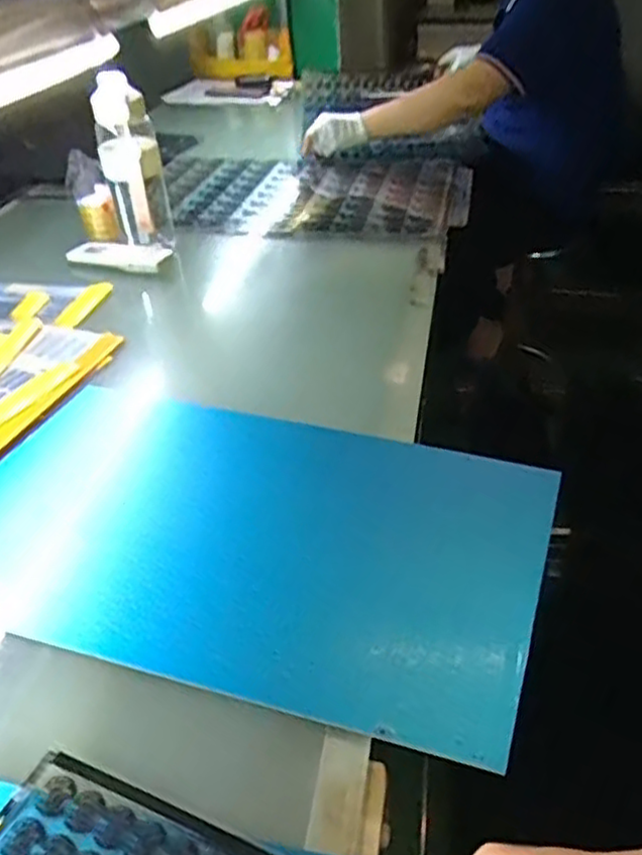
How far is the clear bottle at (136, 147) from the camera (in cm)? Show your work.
Edge pixels: (111, 68), (147, 245)
Actual span: about 24.3 cm
Apparent span = sqrt((147 - 111)^2 + (245 - 68)^2) = 181 px
Focal length: about 700 px
Distance = focal length * actual span / apparent span = 700 * 24.3 / 181 = 94.0 cm
